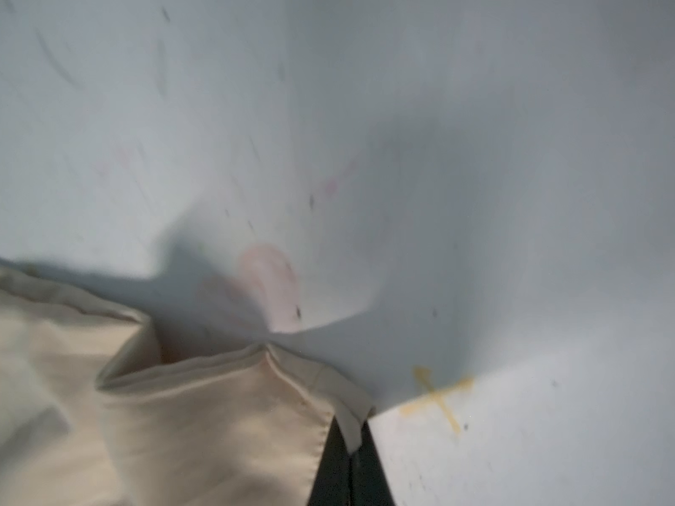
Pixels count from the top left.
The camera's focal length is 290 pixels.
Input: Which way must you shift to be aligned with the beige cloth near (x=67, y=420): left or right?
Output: Left
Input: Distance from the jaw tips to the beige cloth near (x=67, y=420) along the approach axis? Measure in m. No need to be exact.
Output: 0.01 m
